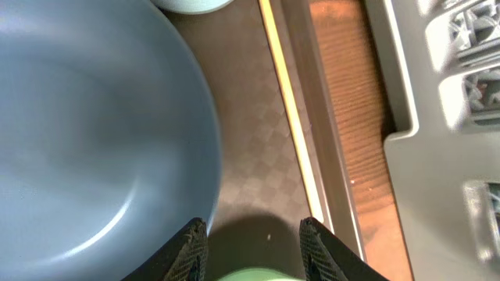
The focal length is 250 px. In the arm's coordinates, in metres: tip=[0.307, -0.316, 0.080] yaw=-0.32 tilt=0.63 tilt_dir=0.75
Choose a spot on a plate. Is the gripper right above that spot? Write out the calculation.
Plate: at (110, 144)
Where the gripper would land: (218, 205)
Gap right in the image ≈ -0.062 m
Gap up in the image ≈ 0.035 m
Image right, in the arm's axes = (cos(yaw), sin(yaw)) = (cos(-0.32), sin(-0.32)) = (0.949, -0.315)
Image up, in the arm's axes = (-sin(yaw), cos(yaw)) = (0.315, 0.949)
Move = gap right · image right + gap up · image up = -0.062 · (0.949, -0.315) + 0.035 · (0.315, 0.949) = (-0.048, 0.053) m
Goal = tip + move = (0.307, -0.316) + (-0.048, 0.053) = (0.259, -0.263) m
Distance to move = √((-0.048)² + 0.053²) = 0.072 m
Lined up (within 0.02 m)? 0.072 ≥ 0.02, so no
